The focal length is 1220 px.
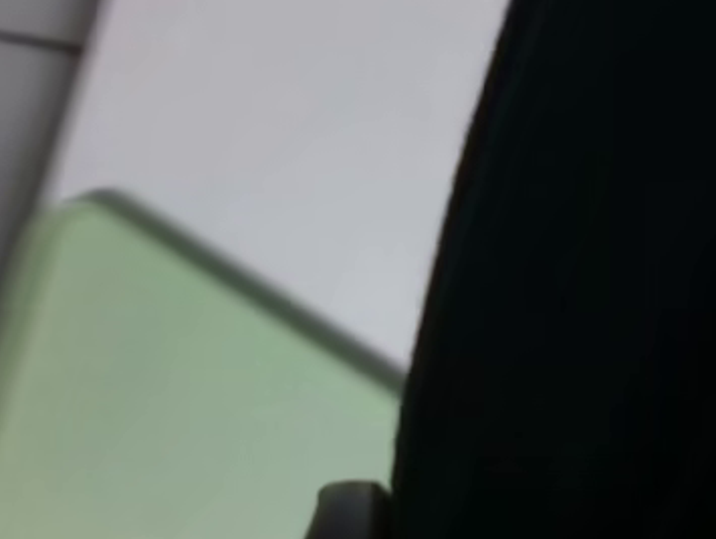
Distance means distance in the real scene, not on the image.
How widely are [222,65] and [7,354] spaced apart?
0.179m

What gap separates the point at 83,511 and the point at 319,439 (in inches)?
5.44

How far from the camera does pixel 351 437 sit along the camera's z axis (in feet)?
1.551

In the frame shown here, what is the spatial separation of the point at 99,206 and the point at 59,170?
3.5 cm

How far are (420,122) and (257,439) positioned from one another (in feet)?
0.479

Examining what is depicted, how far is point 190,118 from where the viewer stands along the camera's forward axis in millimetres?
513

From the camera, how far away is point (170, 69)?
20.37 inches

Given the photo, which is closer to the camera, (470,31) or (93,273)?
(470,31)

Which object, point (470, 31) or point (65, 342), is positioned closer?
point (470, 31)

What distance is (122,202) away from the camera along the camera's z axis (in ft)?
1.755

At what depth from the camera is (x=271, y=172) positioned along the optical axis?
0.490 metres

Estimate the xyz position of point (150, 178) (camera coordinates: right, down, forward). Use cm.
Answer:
(-8.9, -3.9, 52.6)

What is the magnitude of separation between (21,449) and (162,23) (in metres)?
0.210

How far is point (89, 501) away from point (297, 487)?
0.116 metres

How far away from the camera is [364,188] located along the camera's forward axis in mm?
468

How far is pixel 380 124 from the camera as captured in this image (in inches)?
18.17

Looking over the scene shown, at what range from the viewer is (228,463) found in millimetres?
507

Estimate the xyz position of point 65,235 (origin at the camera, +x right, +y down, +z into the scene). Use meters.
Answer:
(-0.131, -0.015, 0.551)

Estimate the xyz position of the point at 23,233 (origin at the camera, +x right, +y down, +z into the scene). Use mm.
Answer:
(-157, -17, 577)

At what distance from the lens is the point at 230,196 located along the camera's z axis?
502mm
